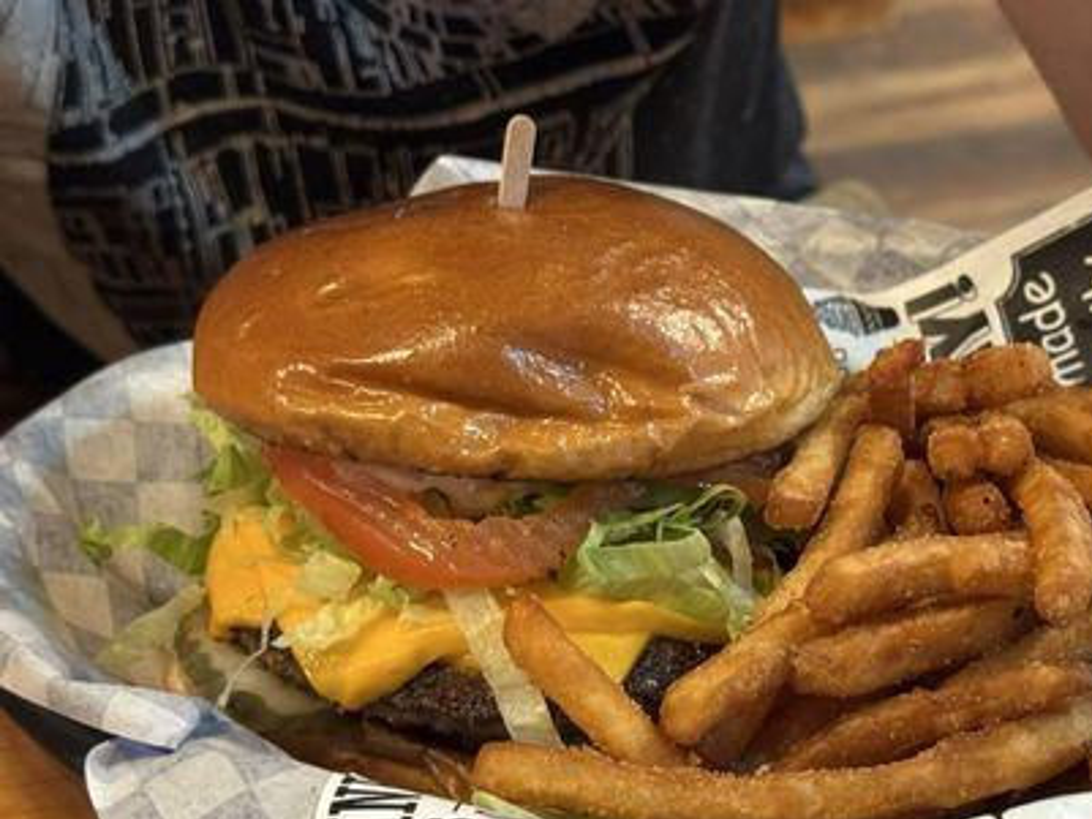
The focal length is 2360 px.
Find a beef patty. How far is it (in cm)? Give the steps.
Location: (469, 692)
Opposite edges: (262, 665), (714, 648)
Span in pixels = √((714 − 262)² + (665 − 648)²) = 452 px
Physical span ≈ 8.0 cm
Distance = focal length × physical span ÷ span in pixels = 2360 × 8.0 ÷ 452 = 41.8 cm
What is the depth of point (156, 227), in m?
0.546
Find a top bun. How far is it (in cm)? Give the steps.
Location: (516, 336)
Opposite edges: (200, 330), (826, 346)
Span in pixels = √((826 − 200)² + (346 − 330)²) = 626 px
Physical span ≈ 11.2 cm
Distance = focal length × physical span ÷ span in pixels = 2360 × 11.2 ÷ 626 = 42.2 cm
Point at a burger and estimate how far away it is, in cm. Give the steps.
Location: (480, 455)
Opposite edges: (115, 657), (801, 297)
Span in pixels = √((801 − 115)² + (657 − 297)²) = 775 px
Physical span ≈ 13.9 cm
Distance = focal length × physical span ÷ span in pixels = 2360 × 13.9 ÷ 775 = 42.3 cm
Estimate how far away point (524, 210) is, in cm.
43.9
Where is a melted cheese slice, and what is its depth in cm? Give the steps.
Location: (415, 629)
Opposite edges: (208, 597), (720, 640)
Span in pixels = √((720 − 208)² + (640 − 597)²) = 514 px
Physical span ≈ 9.1 cm
Distance = focal length × physical span ÷ span in pixels = 2360 × 9.1 ÷ 514 = 41.8 cm
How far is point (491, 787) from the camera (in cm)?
38.2
